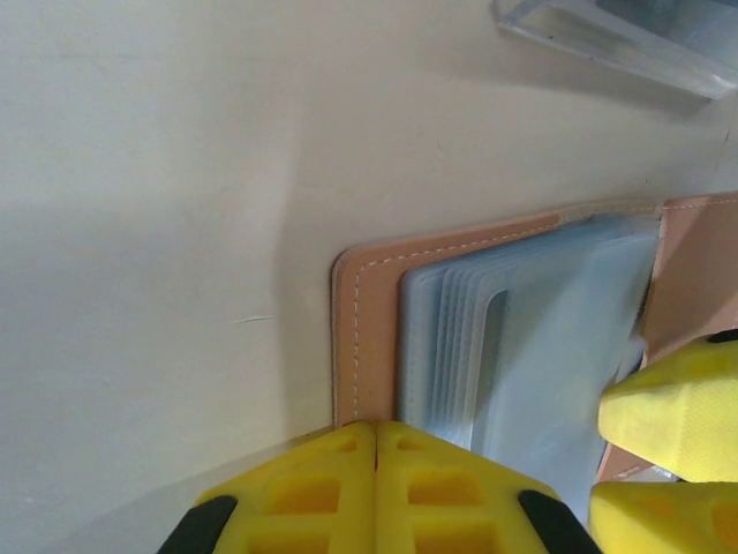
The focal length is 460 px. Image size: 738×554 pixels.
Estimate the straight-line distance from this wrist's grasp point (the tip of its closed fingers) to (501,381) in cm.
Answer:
2.9

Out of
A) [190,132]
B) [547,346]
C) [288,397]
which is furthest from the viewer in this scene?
[547,346]

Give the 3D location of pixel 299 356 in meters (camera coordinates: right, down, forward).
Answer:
(-0.012, 0.014, 0.080)

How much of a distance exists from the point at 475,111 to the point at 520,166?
1.9 cm

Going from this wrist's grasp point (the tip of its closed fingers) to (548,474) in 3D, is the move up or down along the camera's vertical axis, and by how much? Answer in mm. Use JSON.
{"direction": "down", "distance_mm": 20}

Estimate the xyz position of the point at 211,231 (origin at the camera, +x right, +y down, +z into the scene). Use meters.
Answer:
(-0.023, -0.006, 0.065)

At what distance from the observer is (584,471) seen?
138 millimetres

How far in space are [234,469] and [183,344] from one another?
0.090 feet

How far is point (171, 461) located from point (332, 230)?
4.6 cm

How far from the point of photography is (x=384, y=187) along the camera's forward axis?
0.079 meters

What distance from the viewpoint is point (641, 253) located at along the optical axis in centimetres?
11.2

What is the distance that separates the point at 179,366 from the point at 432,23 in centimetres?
6.8

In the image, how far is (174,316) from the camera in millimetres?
65

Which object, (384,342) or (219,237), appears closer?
(219,237)

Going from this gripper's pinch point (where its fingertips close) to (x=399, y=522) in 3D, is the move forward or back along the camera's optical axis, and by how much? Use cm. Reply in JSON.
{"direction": "back", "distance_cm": 3.7}

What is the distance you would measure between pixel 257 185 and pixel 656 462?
0.128m

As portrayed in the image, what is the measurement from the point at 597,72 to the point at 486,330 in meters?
0.067

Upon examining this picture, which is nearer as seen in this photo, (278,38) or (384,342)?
(278,38)

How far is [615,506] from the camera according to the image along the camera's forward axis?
89 mm

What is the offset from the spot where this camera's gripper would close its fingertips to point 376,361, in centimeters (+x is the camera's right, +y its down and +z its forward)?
(0.0, -1.9, -0.7)

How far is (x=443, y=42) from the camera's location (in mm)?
77

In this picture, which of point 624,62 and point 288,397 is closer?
point 288,397

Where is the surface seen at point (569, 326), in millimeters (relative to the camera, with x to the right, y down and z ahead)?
(46, 12, 105)

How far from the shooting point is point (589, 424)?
0.420ft

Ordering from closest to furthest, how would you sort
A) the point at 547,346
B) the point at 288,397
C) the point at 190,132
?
1. the point at 190,132
2. the point at 288,397
3. the point at 547,346

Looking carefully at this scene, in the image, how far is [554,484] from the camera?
129 millimetres

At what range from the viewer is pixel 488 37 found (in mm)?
82
